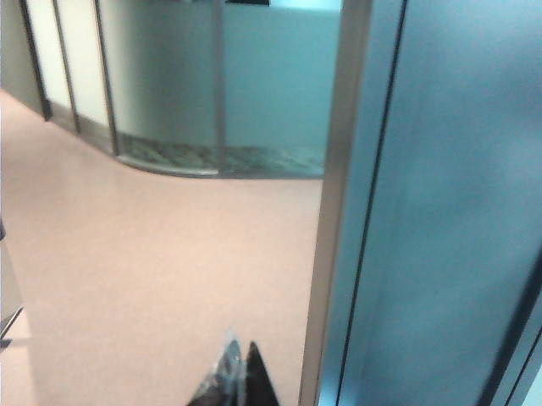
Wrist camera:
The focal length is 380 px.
Along the viewing direction, how far away is the surface at x=500, y=61?
(A) 540 millimeters
(B) 339 millimeters
B
Along the viewing direction, how far away is the grey-blue wall panel @ x=440, y=221?
(A) 404 millimeters
(B) 645 millimeters
A
Along the viewing direction, how far away is the surface at x=85, y=178?
(A) 2708 millimeters
(B) 852 millimeters
(C) 1519 millimeters
A
